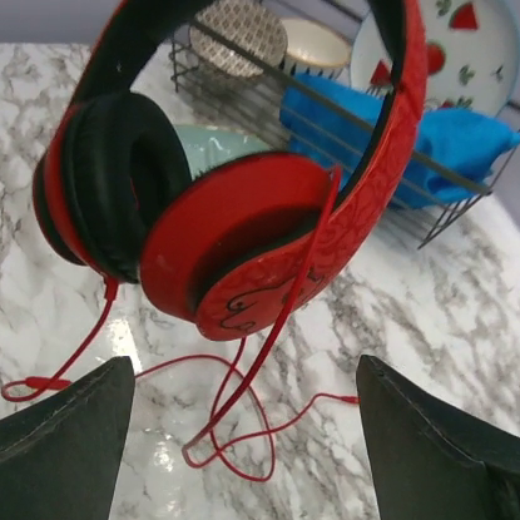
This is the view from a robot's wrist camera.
Question: Camera view: the ear cup at column 125, row 162 left or right of the gripper?
A: left B: right
Answer: A: left

Question: Camera view: the blue cloth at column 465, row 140 left or right of the gripper?
A: left B: right
Answer: B: right

Question: Suppose you drive the end effector forward by 14 centimeters. Would you still come up short of the ear cup at column 125, row 162?
A: No B: Yes
Answer: A: No

Question: how far do I still have to push forward to be even with the blue cloth
A: 36.3 centimeters B: 61.4 centimeters
Answer: A: 36.3 centimeters

